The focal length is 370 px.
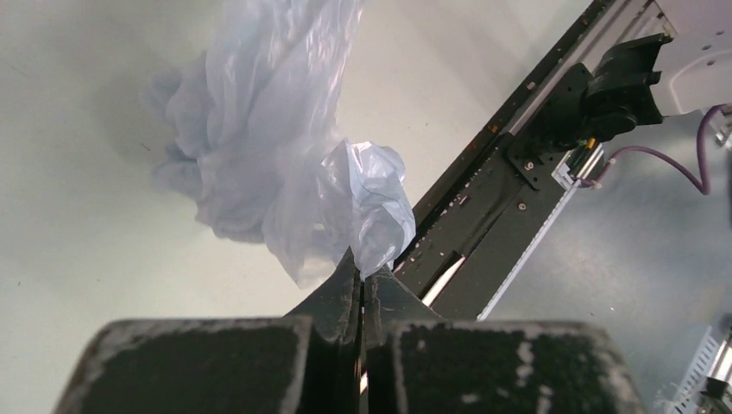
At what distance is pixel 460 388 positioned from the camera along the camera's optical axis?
0.030 meters

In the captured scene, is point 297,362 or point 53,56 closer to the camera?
point 297,362

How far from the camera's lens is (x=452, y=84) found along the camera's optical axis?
0.467m

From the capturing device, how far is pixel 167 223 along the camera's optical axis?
13.85 inches

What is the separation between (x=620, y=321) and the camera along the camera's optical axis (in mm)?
525

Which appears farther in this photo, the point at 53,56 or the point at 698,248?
the point at 698,248

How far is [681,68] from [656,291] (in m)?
0.362

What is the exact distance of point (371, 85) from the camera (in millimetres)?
430

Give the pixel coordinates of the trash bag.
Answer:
[260,155]

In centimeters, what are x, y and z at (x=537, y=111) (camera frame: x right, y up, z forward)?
(22.9, 13.1, 50.0)

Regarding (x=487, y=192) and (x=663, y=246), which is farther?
(x=663, y=246)

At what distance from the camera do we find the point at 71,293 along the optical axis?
1.061 feet

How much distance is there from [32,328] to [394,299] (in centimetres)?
37.7

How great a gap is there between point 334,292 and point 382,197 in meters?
0.036

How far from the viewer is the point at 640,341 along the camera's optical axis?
1.754 feet

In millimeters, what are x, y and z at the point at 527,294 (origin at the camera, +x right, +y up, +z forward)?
(206, -111, 476)

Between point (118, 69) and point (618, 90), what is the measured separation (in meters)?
0.497

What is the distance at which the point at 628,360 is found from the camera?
524 millimetres
